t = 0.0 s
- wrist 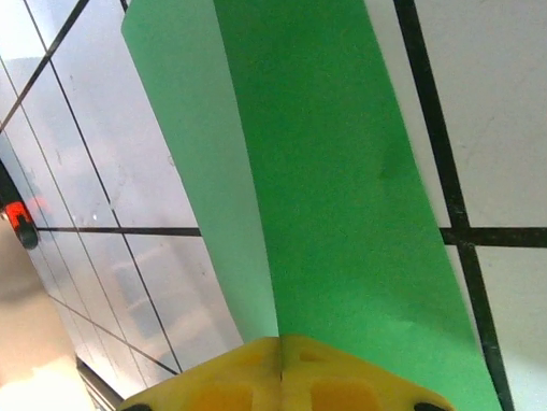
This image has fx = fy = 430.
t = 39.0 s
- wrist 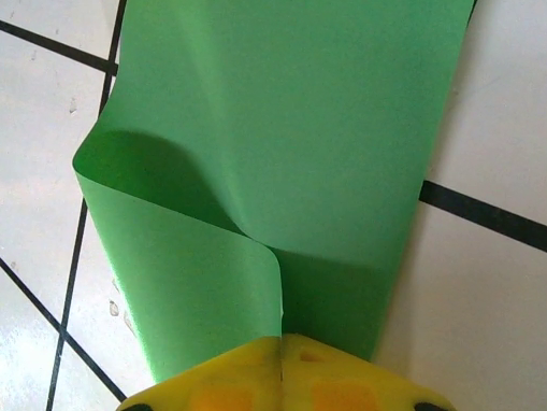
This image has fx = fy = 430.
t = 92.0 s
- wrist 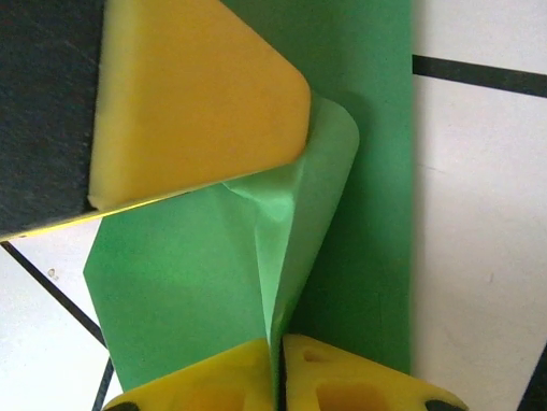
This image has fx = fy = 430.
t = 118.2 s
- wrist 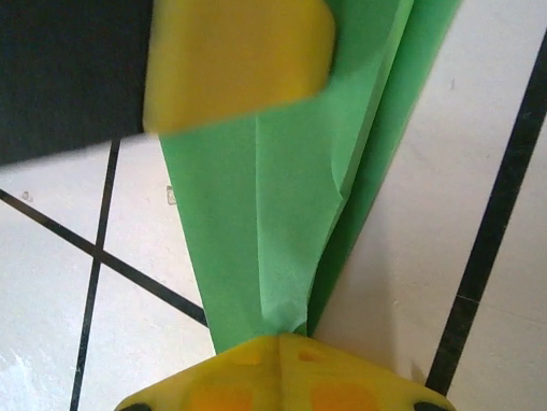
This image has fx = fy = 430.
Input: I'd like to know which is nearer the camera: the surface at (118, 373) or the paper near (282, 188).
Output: paper near (282, 188)
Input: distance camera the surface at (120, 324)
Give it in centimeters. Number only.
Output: 12.6
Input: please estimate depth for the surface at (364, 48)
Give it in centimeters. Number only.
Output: 7.8
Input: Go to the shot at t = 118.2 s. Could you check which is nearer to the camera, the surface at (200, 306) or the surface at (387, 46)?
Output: surface at (387, 46)
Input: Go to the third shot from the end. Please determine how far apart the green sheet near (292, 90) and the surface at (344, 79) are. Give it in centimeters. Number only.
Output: 1.2
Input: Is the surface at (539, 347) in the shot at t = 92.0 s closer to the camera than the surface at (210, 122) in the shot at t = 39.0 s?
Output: yes
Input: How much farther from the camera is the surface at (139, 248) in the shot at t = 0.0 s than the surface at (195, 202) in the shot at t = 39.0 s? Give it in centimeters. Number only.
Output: 11.9
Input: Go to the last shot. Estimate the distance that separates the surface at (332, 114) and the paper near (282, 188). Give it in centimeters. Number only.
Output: 1.8
